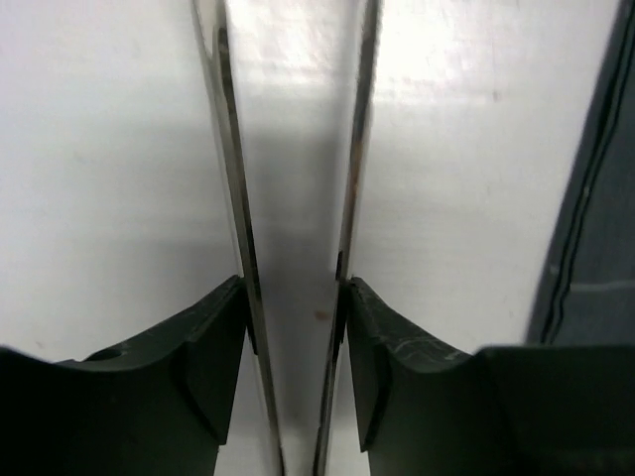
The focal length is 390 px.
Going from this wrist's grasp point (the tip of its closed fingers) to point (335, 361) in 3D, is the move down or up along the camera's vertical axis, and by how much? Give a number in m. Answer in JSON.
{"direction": "down", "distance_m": 0.033}

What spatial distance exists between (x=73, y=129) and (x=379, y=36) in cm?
10.7

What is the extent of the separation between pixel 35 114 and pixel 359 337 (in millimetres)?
130

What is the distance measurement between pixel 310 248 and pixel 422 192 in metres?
0.046

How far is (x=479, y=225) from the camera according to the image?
5.68 inches

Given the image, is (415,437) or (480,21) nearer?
(415,437)

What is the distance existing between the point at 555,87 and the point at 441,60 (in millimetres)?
41

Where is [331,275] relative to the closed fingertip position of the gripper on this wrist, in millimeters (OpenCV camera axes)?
(14, -4, 1)

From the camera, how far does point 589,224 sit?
0.472ft

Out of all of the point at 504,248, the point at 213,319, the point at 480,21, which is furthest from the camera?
the point at 504,248

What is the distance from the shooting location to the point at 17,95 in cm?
12.8

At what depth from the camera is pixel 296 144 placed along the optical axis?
135mm

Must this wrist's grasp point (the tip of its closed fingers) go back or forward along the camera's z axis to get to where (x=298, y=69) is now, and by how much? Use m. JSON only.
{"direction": "back", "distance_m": 0.022}

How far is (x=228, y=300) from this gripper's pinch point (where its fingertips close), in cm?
3.5

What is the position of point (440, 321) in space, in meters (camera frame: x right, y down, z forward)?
(0.052, 0.032, 0.156)

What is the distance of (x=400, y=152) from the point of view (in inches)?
5.35

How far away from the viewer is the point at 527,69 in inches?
5.04

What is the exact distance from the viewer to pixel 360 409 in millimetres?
112

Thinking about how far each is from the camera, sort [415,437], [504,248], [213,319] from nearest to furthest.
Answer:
[415,437], [213,319], [504,248]

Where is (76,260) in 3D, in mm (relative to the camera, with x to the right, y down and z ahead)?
(-88, 7, 146)

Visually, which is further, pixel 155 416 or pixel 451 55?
pixel 451 55

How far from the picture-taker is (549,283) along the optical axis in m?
0.151

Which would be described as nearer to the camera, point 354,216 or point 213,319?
point 213,319

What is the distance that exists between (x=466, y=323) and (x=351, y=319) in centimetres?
5.6

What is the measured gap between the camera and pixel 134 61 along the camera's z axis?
4.96 inches

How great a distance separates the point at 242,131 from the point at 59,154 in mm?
65

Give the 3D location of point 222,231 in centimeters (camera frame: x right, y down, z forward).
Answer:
(-3.2, -0.4, 14.4)
